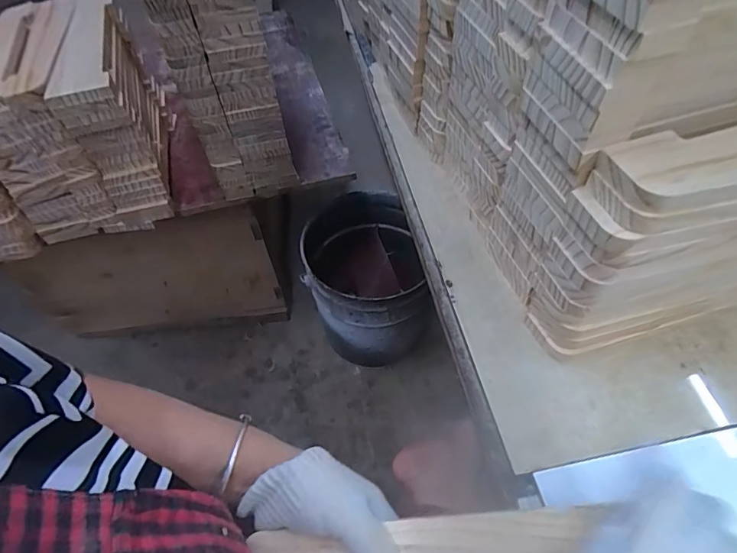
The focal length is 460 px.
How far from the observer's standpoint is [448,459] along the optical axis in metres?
0.56

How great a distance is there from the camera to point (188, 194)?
2.742 feet

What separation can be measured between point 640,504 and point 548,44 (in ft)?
0.98

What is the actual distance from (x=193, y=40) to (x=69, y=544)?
597mm

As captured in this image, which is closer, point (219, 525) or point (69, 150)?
point (219, 525)

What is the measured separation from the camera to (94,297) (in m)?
1.06

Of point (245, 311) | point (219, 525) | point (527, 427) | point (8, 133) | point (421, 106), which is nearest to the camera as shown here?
point (219, 525)

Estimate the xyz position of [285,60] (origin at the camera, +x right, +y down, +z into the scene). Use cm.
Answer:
(-19.7, -51.3, 109.5)

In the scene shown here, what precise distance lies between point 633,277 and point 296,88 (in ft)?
3.11

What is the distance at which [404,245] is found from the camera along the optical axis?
1172 millimetres

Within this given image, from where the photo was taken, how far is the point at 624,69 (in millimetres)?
253

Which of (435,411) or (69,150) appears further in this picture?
(435,411)

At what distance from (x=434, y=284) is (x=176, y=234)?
693mm

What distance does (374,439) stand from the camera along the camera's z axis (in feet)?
3.49

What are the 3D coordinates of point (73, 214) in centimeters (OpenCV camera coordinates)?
(-47.2, -10.0, 73.6)

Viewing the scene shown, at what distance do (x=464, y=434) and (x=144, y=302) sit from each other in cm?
86.4

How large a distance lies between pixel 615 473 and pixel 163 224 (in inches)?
35.06

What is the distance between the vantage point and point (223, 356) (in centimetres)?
121.8

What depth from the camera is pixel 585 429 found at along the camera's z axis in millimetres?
371

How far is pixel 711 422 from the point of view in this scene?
0.37 metres

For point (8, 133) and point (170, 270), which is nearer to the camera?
point (8, 133)

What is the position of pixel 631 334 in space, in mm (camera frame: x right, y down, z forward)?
(228, 50, 400)

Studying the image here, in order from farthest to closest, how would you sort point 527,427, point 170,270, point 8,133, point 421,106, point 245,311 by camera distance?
point 245,311
point 170,270
point 8,133
point 421,106
point 527,427
